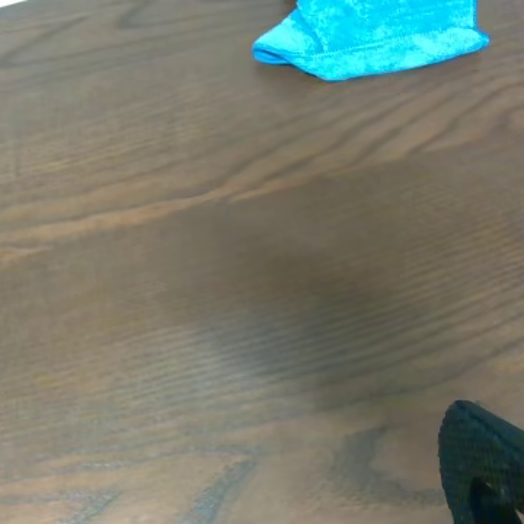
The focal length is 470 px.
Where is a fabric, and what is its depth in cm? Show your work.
Pixel: (345, 38)
Endpoints: (258, 40), (488, 40)
Span in the image = 488 − 258 = 230 px
True span ≈ 19.1 cm
Depth = focal length × true span / span in the image = 470 × 19.1 / 230 = 39.0 cm
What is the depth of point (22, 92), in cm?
45.8
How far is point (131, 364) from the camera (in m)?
0.309
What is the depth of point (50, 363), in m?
0.317
